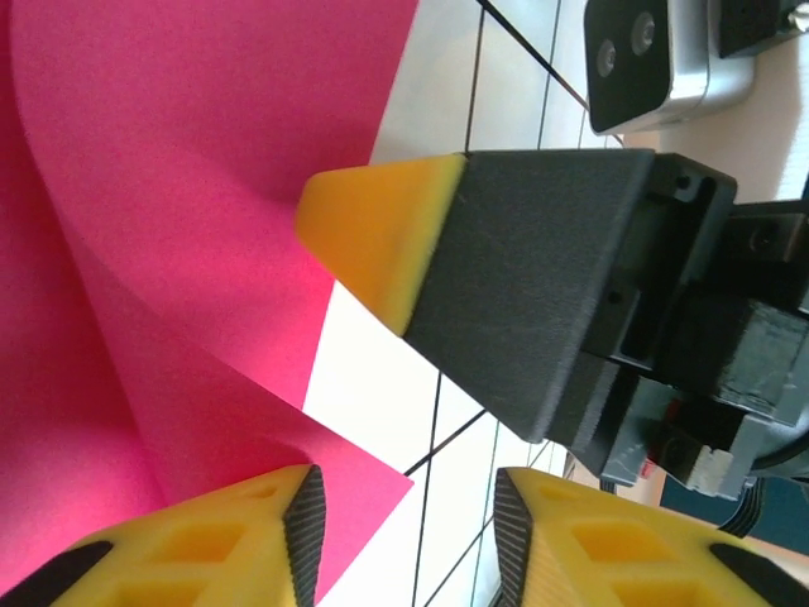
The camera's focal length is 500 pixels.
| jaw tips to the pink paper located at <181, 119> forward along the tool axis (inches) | 1.4 |
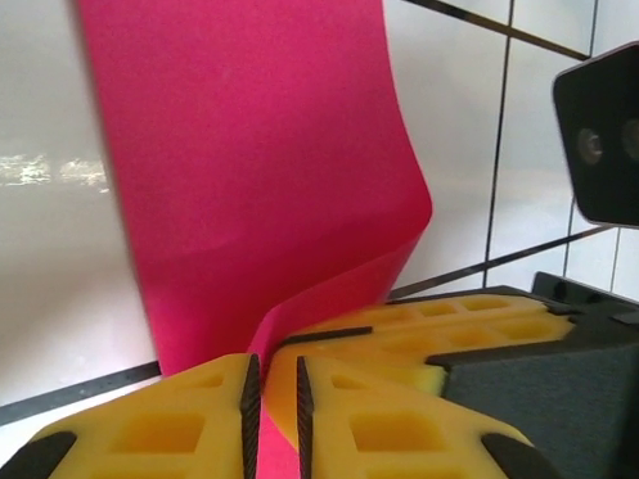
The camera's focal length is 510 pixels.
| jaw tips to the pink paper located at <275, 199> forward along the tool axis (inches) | 1.9 |
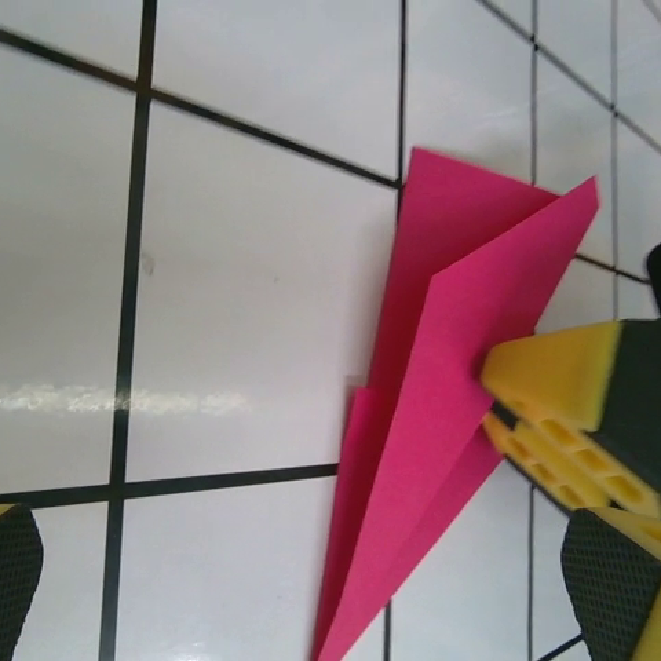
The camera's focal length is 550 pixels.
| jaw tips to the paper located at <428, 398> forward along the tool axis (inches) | 3.2 |
